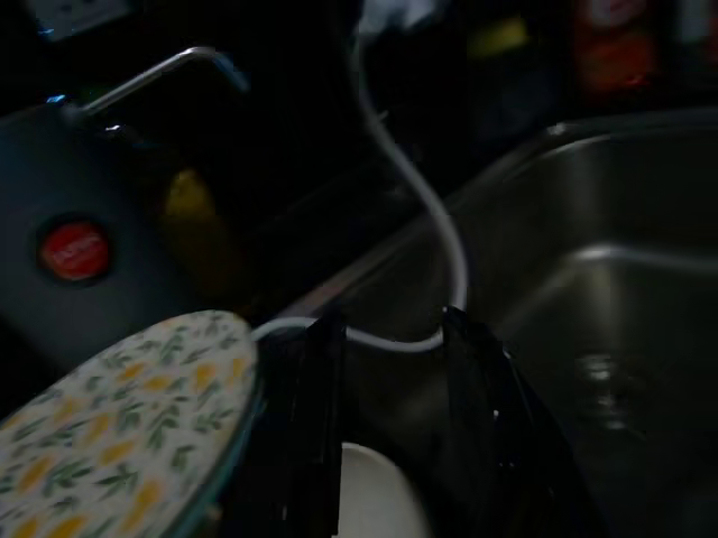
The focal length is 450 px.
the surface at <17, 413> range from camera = 28.7 cm
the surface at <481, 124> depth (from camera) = 67.4 cm
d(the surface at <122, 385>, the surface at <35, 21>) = 37.3 cm
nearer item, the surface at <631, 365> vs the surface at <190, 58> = the surface at <190, 58>
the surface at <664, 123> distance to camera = 53.1 cm
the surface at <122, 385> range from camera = 26.2 cm
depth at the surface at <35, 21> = 41.0 cm
